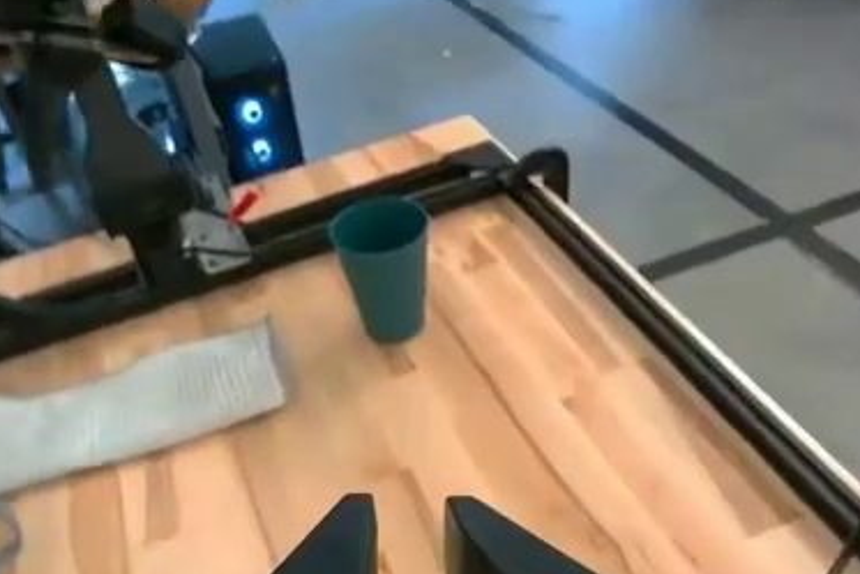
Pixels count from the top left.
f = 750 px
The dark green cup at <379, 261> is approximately 7 centimetres in width.
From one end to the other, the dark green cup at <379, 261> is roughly 12 centimetres.
